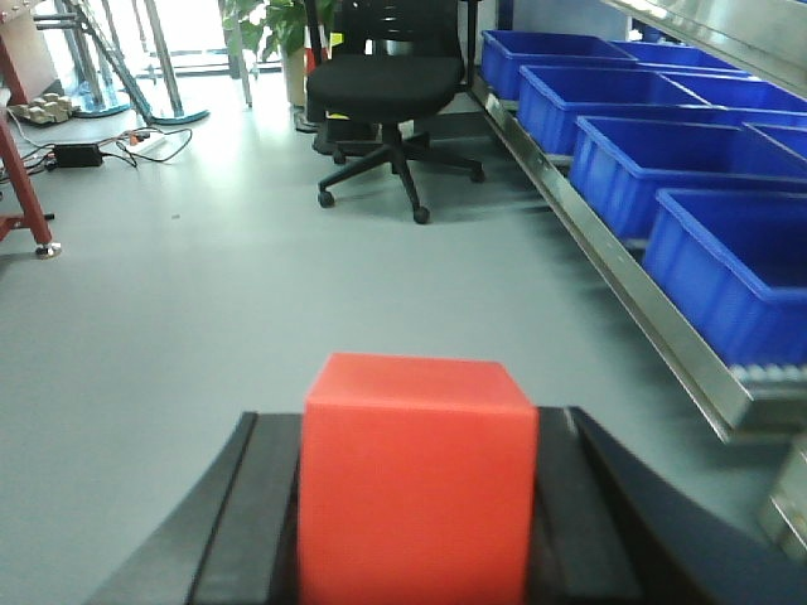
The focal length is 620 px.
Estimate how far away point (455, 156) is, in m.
2.380
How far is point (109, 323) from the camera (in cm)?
172.3
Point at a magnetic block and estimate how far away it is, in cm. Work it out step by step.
Position in the image: (419, 454)
Edge pixels: (300, 478), (532, 485)
Size in the image = sqrt((532 - 300)^2 + (485 - 478)^2) = 232 px
Real size: about 3.3 cm
Distance from the camera = focal length * real size / size in the image = 620 * 3.3 / 232 = 8.8 cm
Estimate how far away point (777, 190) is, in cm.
130.7
